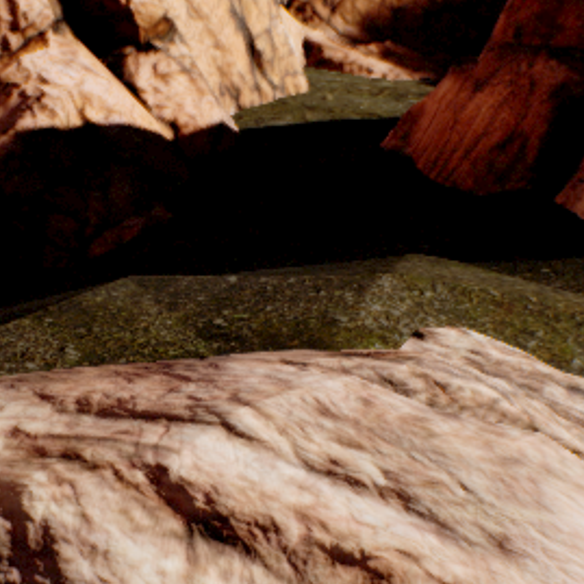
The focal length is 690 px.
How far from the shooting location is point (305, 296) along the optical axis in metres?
5.51

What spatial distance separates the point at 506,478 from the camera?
2269mm

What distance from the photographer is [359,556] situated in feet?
6.00

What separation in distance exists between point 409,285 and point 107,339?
2.38 m

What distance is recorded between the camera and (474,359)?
465 centimetres

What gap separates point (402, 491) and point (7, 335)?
3.52 m

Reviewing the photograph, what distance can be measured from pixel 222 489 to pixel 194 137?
786 inches

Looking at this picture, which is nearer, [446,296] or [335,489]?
[335,489]

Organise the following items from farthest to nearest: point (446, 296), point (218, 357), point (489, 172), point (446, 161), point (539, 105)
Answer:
point (446, 161) > point (489, 172) > point (539, 105) > point (446, 296) > point (218, 357)

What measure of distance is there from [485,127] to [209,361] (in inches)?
434

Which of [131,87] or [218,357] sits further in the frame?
[131,87]

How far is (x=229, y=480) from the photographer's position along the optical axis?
6.84 feet

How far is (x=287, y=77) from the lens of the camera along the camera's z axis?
1080 inches

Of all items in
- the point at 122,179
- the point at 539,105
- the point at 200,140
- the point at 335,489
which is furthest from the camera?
the point at 200,140

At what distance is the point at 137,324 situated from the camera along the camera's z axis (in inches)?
204

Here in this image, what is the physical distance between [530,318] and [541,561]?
3.58m

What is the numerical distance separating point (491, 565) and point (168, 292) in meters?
4.57

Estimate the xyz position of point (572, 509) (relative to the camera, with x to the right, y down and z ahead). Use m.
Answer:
(0.83, 0.66, 2.15)

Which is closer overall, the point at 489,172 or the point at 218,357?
the point at 218,357

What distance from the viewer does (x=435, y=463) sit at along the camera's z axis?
2.31 meters

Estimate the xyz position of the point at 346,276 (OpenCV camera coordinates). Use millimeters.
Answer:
(405, -92, 5802)

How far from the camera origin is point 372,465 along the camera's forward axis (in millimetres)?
2259

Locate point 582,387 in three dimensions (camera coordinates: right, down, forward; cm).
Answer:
(173, 61, 443)
